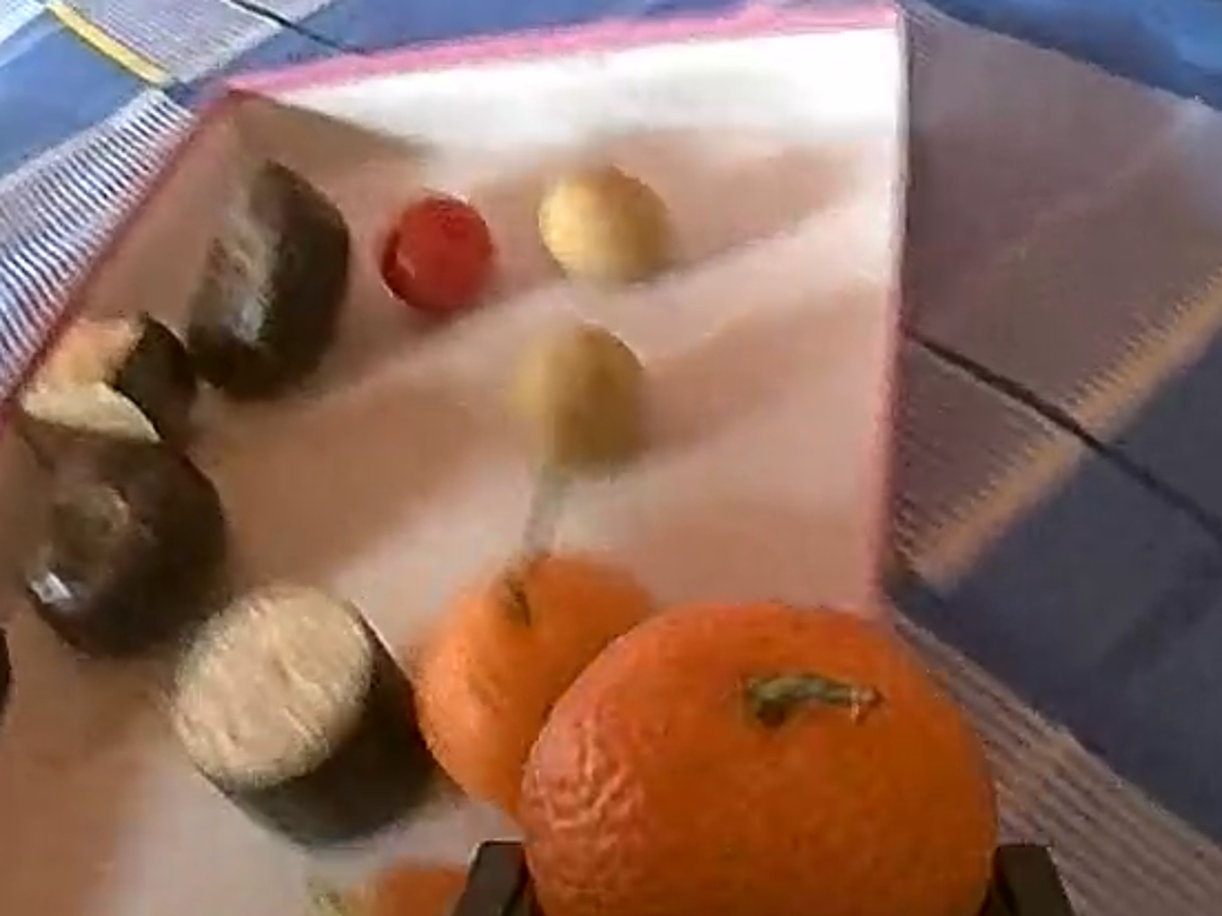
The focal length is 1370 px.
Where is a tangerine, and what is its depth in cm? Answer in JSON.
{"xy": [761, 832], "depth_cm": 9.8}
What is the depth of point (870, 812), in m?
0.099
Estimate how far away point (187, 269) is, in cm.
32.2
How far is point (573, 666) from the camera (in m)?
0.185
